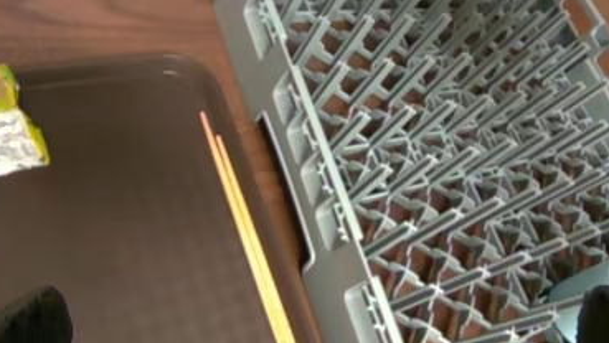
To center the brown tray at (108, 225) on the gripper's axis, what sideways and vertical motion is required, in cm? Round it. left 18, down 19
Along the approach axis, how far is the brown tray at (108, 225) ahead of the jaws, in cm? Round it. 28
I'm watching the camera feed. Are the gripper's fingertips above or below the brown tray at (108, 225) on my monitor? below
